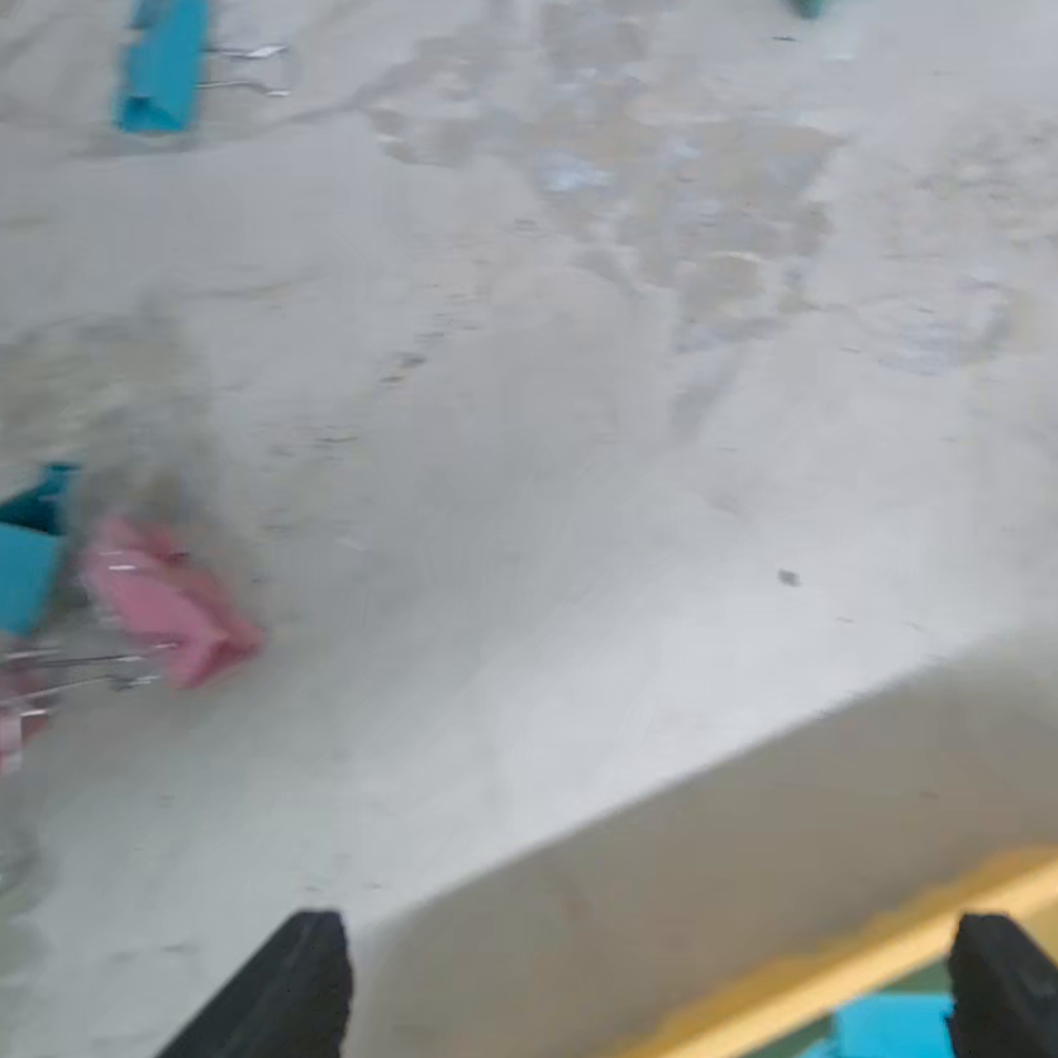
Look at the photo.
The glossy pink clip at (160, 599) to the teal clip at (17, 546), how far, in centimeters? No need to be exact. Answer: 4
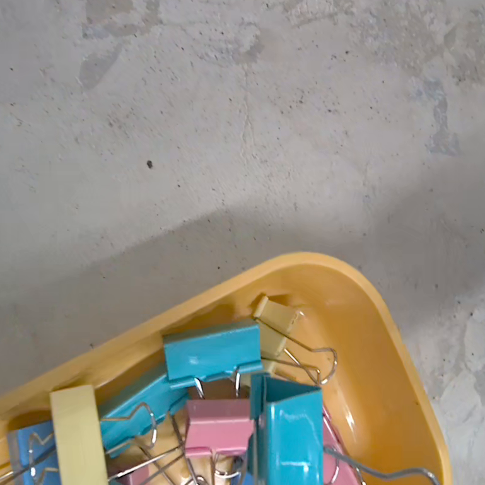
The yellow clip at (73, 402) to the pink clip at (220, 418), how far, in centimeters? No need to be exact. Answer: 7
